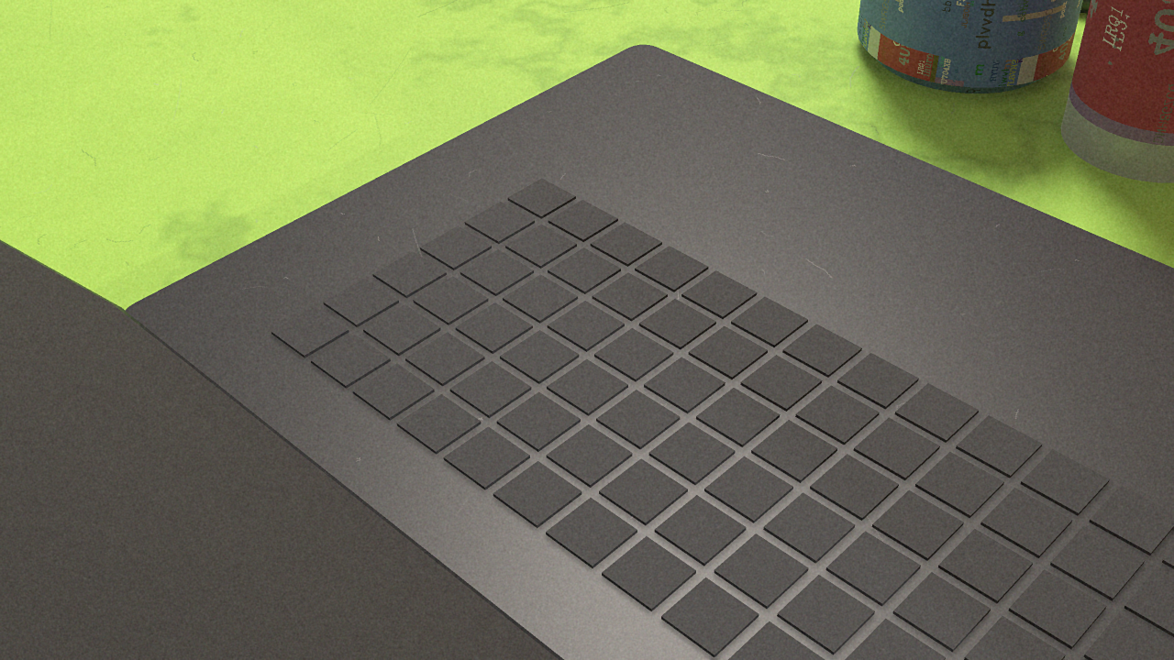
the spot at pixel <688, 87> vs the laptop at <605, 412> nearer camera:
The laptop at <605, 412>
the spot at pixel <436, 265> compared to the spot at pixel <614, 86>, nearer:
The spot at pixel <436, 265>
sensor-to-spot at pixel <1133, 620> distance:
31.3 centimeters
